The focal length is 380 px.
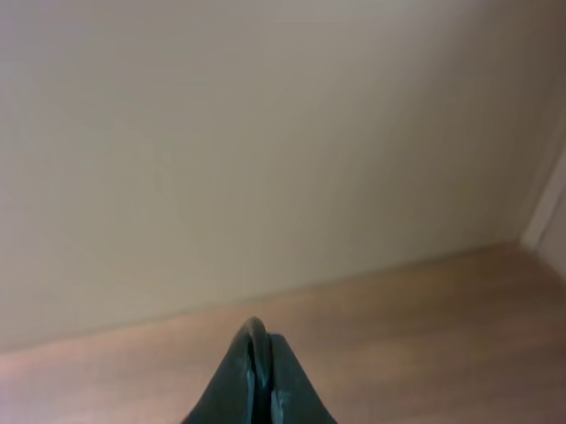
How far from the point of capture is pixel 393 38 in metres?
0.458

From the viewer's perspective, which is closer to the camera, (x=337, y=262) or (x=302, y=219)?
(x=302, y=219)

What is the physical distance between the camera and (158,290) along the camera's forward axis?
23.43 inches

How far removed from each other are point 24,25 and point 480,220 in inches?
28.41

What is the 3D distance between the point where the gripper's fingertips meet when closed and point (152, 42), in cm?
38.5

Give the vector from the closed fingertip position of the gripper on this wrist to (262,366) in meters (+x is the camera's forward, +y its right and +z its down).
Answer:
(-0.020, 0.001, -0.004)

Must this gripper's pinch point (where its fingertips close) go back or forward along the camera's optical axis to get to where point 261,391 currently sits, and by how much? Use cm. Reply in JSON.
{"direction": "back", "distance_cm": 2.2}

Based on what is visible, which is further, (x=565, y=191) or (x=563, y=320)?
(x=565, y=191)

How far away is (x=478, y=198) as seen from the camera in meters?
0.663

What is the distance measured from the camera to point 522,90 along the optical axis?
55.5cm

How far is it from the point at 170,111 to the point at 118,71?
0.069 metres

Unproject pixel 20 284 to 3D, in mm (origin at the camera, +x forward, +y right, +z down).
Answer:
(520, -373, 103)

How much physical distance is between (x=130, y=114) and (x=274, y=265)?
1.074 feet

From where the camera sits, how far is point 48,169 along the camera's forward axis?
0.436 metres

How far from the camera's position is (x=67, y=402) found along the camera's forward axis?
536 millimetres

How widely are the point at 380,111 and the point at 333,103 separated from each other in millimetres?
71

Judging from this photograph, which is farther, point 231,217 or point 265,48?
point 231,217

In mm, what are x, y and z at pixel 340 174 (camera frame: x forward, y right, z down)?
(557, 81, -54)

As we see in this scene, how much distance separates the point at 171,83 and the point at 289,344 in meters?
0.419

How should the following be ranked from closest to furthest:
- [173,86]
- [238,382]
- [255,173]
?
[238,382] < [173,86] < [255,173]

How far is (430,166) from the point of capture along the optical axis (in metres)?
0.594

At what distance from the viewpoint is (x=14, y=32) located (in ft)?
1.151

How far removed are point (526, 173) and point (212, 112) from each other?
0.535 m

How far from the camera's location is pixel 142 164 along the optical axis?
464mm

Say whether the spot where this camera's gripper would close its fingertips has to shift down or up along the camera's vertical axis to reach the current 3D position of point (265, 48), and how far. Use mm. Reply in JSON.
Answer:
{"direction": "up", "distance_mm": 217}

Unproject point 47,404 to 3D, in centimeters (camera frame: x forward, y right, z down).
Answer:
(53.3, -34.2, 28.0)

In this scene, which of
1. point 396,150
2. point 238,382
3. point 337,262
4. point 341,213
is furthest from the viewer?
point 337,262
